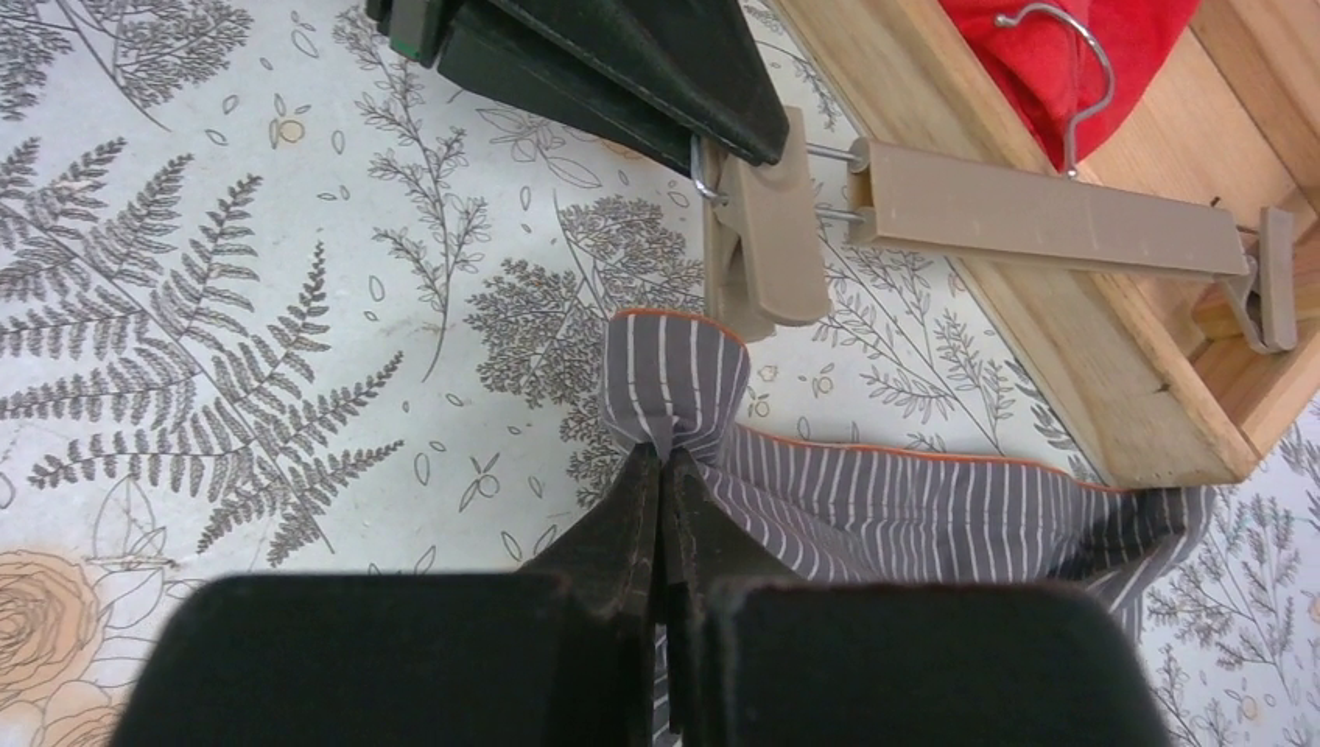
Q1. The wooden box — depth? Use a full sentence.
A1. The wooden box is at a depth of 244 mm.

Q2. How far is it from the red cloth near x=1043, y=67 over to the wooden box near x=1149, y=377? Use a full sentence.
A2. The distance from the red cloth near x=1043, y=67 to the wooden box near x=1149, y=377 is 126 mm.

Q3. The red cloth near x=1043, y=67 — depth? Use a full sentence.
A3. Along the camera's viewing axis, the red cloth near x=1043, y=67 is 261 mm out.

